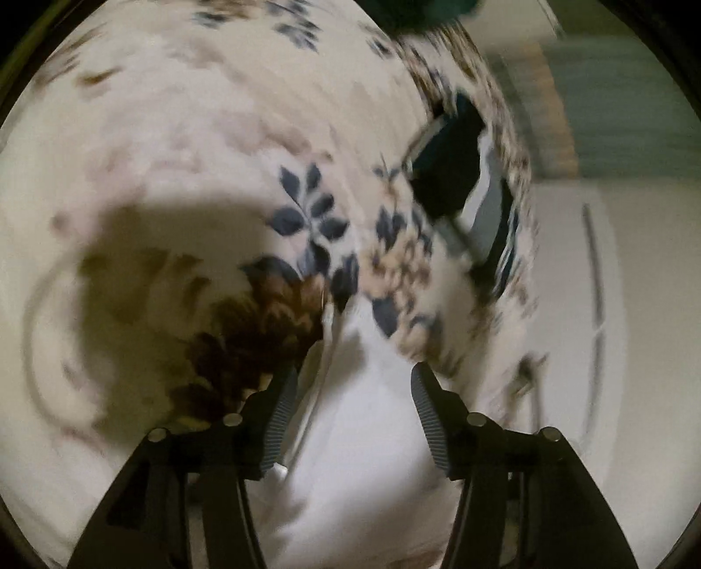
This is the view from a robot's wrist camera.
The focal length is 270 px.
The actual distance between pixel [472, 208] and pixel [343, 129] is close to 17.6 cm.
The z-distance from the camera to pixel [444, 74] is 36.4 cm.
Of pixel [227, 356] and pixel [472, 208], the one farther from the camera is pixel [472, 208].
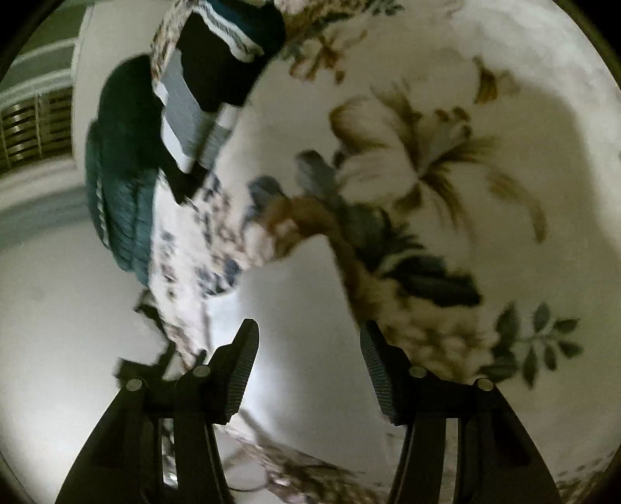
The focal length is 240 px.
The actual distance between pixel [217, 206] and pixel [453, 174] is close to 28.6 cm.
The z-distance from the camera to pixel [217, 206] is 30.6 cm.
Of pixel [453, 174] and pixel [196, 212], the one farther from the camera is pixel [196, 212].
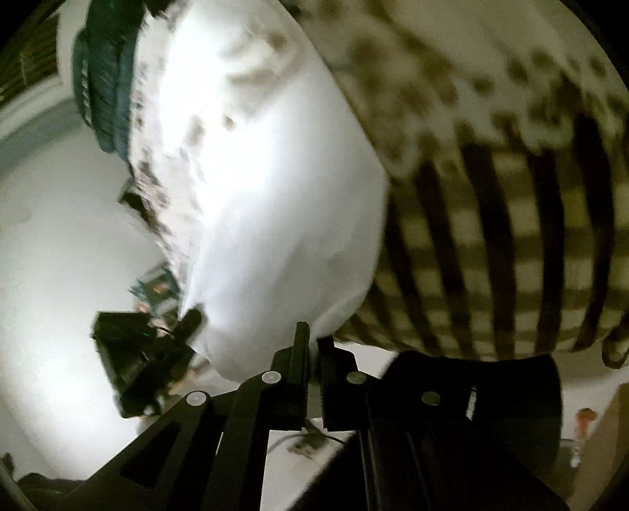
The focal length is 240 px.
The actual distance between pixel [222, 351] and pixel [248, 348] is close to 2.7 cm.
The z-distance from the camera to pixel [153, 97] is 36.2 cm.
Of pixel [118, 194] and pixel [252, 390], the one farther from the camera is pixel [118, 194].
